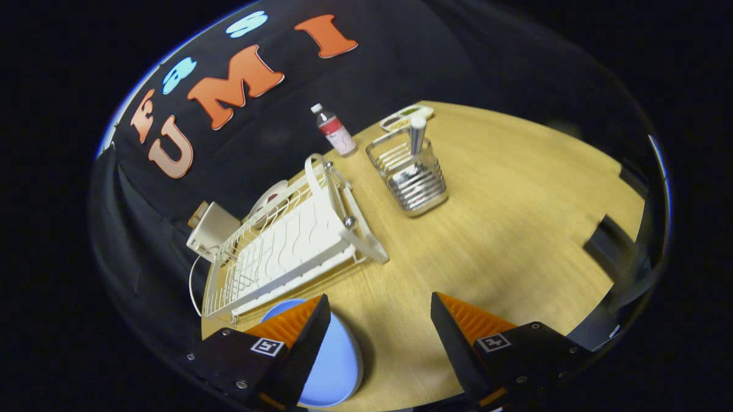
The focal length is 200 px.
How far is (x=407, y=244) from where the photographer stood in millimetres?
242

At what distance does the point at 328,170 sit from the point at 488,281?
0.330 metres

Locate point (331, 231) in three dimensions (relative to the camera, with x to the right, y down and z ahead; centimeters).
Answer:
(-6.2, 5.2, 34.6)

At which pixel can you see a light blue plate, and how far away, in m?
[335,362], 0.154 m

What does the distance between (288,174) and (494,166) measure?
28.76 inches

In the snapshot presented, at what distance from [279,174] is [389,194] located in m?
0.595

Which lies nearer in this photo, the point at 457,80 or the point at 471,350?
the point at 471,350

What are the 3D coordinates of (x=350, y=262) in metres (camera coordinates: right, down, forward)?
(-0.023, 0.089, 0.267)

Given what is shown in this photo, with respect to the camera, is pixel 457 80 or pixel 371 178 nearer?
pixel 371 178

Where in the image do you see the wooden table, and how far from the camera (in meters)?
(517, 203), 0.194 meters

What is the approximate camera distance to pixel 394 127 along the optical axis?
0.517 m

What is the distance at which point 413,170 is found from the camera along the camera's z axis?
0.227 metres

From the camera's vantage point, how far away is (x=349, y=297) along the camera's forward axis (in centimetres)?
22.3

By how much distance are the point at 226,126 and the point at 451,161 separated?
0.780 metres

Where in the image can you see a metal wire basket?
(411,176)

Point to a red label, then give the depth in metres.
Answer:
(334,127), 0.485 metres

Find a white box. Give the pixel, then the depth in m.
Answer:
(211,229), 0.481 m

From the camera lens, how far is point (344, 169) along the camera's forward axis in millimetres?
505

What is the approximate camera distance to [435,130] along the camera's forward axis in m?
0.426

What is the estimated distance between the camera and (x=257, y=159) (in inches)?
27.40

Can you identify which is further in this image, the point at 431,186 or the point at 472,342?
the point at 431,186

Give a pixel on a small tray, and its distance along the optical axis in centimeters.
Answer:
[404, 117], 53.4 centimeters

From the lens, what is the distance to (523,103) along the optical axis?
535 millimetres
